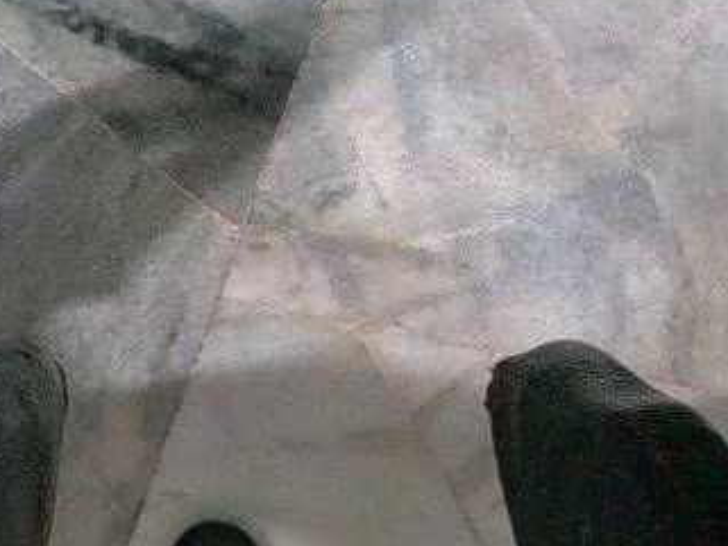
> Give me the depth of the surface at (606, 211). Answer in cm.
Looks like 69.2 cm.
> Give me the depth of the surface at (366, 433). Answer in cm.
Looks like 63.8 cm.
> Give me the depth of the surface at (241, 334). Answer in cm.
Looks like 64.0 cm.
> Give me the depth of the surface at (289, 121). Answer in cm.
Looks like 67.1 cm.
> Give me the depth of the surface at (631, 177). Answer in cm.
Looks like 69.8 cm.
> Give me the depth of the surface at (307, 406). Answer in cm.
Looks like 63.7 cm.
